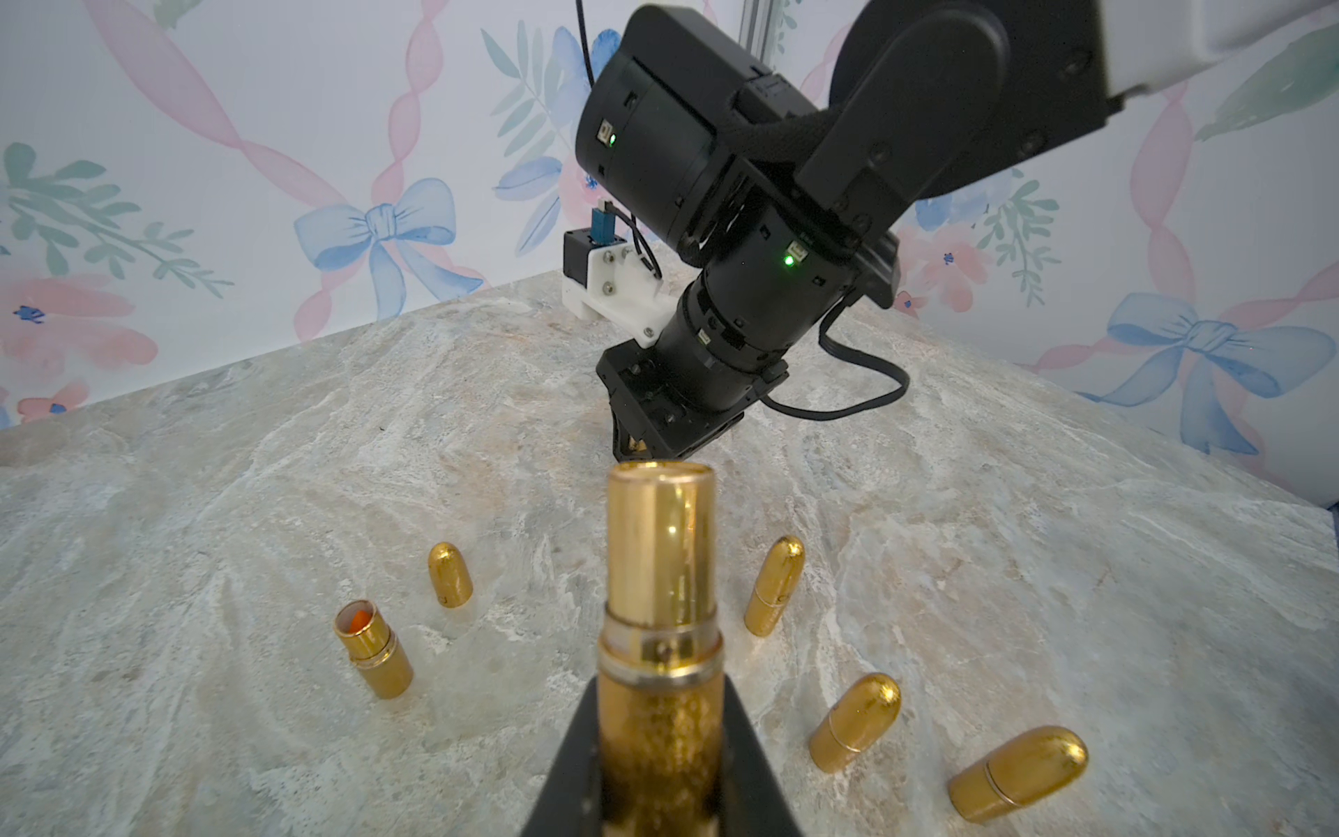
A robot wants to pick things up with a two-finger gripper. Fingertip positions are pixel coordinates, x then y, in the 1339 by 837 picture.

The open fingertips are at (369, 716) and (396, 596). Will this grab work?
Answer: Yes

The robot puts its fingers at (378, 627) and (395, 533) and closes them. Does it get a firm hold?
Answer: No

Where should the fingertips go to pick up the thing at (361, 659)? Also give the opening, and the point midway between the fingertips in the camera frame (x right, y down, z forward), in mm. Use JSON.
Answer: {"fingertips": [[329, 689], [418, 621]], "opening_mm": 41, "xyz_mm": [-133, 101, 220]}

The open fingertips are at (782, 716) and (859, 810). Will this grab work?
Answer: No

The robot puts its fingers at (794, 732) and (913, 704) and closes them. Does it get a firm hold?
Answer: Yes

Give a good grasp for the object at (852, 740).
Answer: [[822, 679], [895, 767]]

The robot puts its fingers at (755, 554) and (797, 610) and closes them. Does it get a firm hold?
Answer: Yes

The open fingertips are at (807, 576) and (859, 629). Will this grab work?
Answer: No

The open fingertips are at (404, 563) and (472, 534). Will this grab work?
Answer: No

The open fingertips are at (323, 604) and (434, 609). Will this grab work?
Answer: No

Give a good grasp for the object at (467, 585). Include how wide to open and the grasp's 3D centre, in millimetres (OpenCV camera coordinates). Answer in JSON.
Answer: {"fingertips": [[416, 604], [487, 570]], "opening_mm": 40, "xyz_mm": [-119, 87, 269]}

